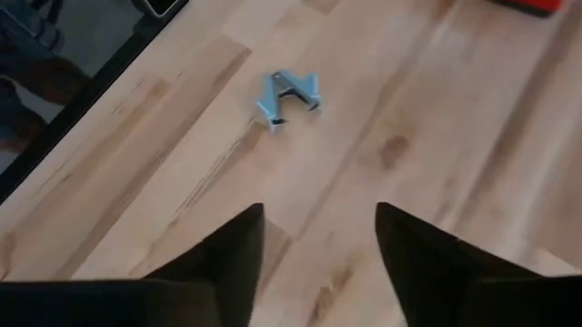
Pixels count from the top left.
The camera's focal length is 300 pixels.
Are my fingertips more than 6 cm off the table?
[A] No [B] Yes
[B] Yes
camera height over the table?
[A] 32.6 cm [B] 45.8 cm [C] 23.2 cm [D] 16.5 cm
[C] 23.2 cm
